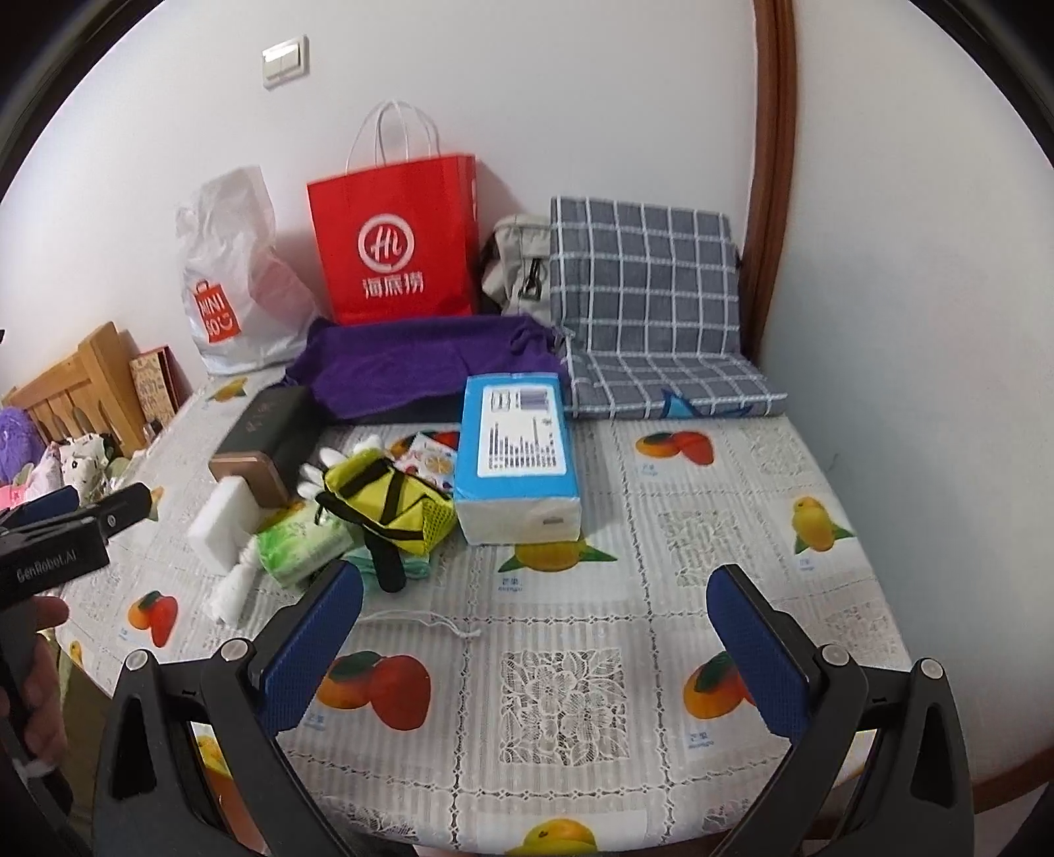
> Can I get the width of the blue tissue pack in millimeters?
Just about 86mm.
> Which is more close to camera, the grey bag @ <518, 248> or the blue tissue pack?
The nearer one is the blue tissue pack.
